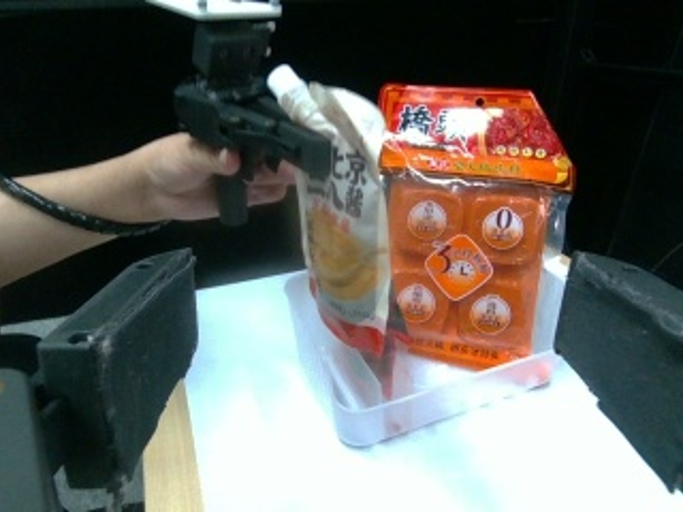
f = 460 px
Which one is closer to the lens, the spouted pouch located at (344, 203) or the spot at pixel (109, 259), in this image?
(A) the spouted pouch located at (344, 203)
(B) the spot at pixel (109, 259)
(A)
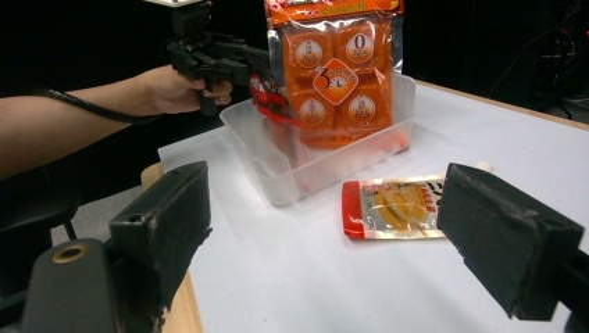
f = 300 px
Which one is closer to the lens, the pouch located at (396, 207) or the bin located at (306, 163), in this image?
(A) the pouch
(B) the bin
(A)
